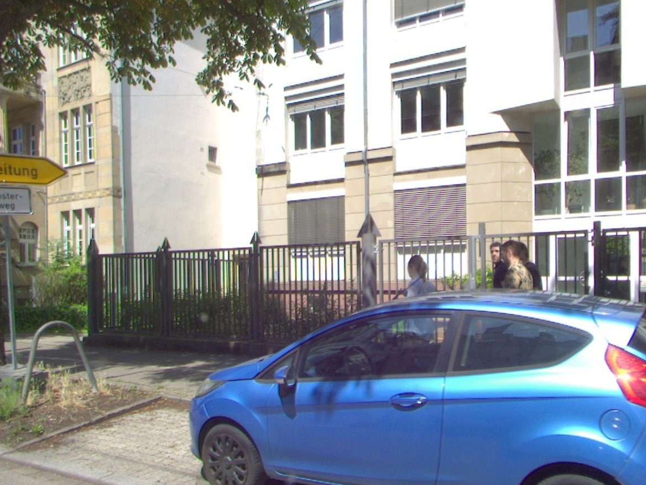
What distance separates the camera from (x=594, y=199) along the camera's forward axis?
42.3 feet

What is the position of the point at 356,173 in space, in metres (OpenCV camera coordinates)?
(1.00, -1.93, 16.16)

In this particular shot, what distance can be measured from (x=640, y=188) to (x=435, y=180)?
18.2 feet

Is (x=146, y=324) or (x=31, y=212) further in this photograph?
(x=146, y=324)

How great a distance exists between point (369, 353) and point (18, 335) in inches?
577

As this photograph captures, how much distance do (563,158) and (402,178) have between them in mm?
4256

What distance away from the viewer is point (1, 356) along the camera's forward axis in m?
7.70

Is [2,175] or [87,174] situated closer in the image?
[2,175]

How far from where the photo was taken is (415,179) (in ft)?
49.4

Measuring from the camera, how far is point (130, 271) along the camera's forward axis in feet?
41.2

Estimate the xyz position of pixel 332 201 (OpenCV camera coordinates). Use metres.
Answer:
(0.34, -1.17, 16.65)

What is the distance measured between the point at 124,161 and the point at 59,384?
1656 centimetres

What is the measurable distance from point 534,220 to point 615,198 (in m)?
1.97

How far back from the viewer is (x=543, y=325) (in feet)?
9.70

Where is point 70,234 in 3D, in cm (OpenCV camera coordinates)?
(-1078, -30, 2471)

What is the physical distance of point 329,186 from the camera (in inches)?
655

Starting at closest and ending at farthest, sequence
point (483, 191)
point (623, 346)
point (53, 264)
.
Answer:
1. point (623, 346)
2. point (483, 191)
3. point (53, 264)

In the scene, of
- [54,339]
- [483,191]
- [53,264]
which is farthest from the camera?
[53,264]

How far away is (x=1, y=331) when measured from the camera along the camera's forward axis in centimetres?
770

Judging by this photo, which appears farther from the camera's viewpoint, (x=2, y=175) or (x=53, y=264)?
(x=53, y=264)

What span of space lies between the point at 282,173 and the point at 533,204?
7859mm

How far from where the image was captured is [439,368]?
4.68 metres

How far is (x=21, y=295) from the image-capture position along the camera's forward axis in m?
23.7
